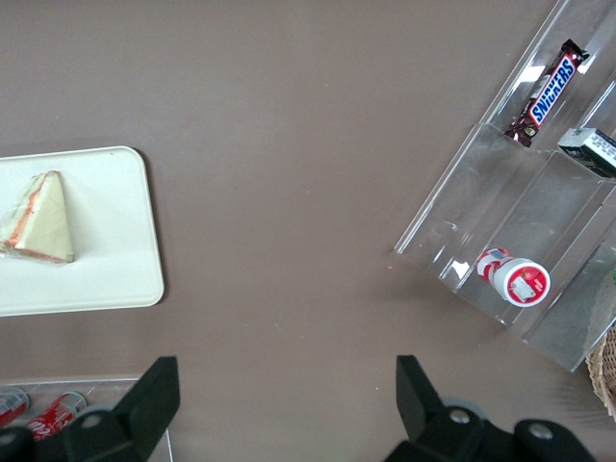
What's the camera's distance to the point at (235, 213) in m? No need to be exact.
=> About 0.61 m
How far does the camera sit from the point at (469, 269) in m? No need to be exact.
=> About 0.58 m
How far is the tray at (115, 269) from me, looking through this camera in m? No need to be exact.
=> About 0.63 m
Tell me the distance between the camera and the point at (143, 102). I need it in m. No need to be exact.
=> About 0.59 m
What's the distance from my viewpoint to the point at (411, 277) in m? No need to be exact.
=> About 0.61 m
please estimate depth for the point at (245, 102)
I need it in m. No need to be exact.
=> About 0.58 m
